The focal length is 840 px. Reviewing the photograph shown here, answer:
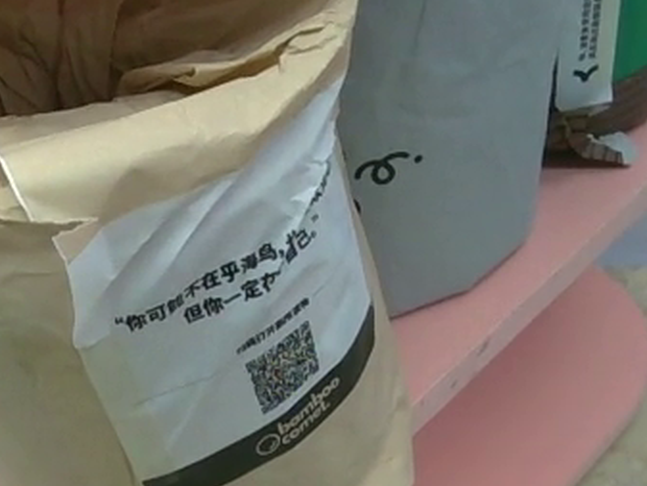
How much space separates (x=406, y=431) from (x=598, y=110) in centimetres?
16.9

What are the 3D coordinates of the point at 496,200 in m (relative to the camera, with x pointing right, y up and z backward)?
(0.049, 0.012, -0.261)

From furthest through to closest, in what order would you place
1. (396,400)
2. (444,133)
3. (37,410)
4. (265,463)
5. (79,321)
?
1. (444,133)
2. (396,400)
3. (265,463)
4. (37,410)
5. (79,321)

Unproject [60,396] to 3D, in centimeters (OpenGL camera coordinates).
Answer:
(-4.5, -2.6, -13.5)

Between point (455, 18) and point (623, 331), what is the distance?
33.1 centimetres

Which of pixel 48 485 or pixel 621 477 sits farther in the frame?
pixel 621 477

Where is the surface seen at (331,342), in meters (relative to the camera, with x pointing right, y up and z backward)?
(0.001, -0.018, -0.155)

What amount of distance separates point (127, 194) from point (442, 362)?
0.162 metres

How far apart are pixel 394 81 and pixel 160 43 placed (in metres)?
0.076

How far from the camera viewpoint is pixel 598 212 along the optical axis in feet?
1.019

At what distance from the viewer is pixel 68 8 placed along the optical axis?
15.4 centimetres

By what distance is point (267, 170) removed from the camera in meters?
0.126

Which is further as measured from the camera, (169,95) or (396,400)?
(396,400)

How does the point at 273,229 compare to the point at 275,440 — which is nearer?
the point at 273,229

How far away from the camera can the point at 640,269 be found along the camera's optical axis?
0.579 meters

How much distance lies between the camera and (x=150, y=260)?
119 mm

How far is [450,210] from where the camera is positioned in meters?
0.251

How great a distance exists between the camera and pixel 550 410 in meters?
0.457

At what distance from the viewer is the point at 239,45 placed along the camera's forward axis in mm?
145

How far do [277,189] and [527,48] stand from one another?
5.02 inches

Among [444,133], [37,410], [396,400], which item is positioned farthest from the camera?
[444,133]

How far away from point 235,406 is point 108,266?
42mm

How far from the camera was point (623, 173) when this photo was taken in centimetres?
32.7
